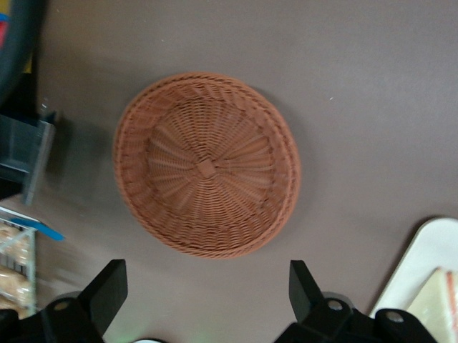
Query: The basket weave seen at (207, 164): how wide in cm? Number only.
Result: 28.8
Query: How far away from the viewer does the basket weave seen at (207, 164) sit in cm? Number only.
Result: 45.2
